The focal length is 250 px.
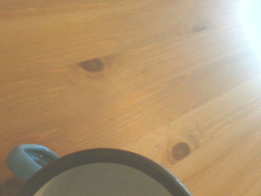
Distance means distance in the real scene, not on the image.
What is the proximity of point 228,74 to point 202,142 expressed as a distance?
0.122 metres

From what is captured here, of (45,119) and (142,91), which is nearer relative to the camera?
(45,119)

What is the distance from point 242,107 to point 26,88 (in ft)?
1.034

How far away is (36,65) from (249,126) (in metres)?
0.325

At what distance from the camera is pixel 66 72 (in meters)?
0.232

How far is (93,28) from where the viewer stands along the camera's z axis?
254 mm

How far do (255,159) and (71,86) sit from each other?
0.308 metres

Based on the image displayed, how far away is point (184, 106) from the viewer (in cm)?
31.5

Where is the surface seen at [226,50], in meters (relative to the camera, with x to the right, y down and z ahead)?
(0.149, -0.077, 0.383)

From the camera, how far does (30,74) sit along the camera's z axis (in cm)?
21.4

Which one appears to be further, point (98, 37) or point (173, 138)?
point (173, 138)

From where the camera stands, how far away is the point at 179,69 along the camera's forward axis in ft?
1.048

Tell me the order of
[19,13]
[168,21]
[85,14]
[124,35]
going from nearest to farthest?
[19,13]
[85,14]
[124,35]
[168,21]

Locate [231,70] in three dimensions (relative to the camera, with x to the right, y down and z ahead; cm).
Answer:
(15.8, -4.7, 38.4)

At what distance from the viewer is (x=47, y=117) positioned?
219 mm

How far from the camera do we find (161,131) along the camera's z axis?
288 millimetres

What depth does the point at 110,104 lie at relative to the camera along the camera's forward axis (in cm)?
25.5

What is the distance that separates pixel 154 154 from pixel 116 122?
0.060m

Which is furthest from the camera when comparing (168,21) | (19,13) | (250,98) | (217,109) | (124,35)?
(250,98)

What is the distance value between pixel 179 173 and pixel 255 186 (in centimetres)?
15.6

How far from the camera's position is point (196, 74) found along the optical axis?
33.7 centimetres

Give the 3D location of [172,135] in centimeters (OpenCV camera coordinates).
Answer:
(5.2, 4.1, 29.7)

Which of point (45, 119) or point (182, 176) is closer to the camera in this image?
point (45, 119)
